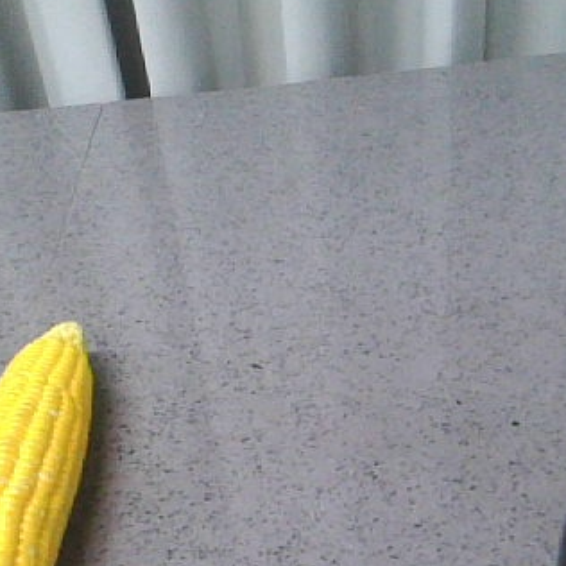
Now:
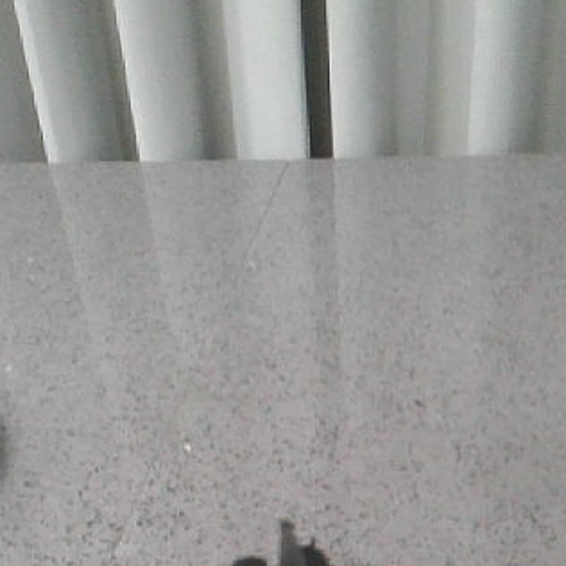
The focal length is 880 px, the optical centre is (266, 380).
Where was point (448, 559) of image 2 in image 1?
[294, 532]
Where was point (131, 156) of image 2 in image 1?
out of view
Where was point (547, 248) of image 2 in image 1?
[371, 180]
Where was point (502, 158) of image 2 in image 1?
[322, 84]
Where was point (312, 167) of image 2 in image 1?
[128, 109]
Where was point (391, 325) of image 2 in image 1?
[222, 282]
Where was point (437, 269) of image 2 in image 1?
[265, 215]
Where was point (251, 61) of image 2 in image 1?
[46, 0]
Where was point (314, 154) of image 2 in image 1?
[129, 96]
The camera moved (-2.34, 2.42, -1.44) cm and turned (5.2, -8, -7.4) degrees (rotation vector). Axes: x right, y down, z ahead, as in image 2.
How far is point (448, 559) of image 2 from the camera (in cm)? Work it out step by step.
In image 1: (294, 532)
Lens distortion: small
With the camera's turn undone = (294, 532) rotated by (-5.2, 8, 7.4) degrees = (394, 629)
Parallax in y = 629 - 559 = 70 px
Pixels from centre = 629 - 380 = 249 px
Depth = (focal length · move down - pixels from centre · move ahead) / parallax = (880 · 2.42 - 249 · (-1.44)) / 70 = (2129.6 - (-358.56)) / 70 = 2488.16 / 70 = 35.5 cm
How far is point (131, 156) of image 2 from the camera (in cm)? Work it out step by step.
In image 1: out of view, so can't triangulate
Estimated depth ≈ 82.3 cm
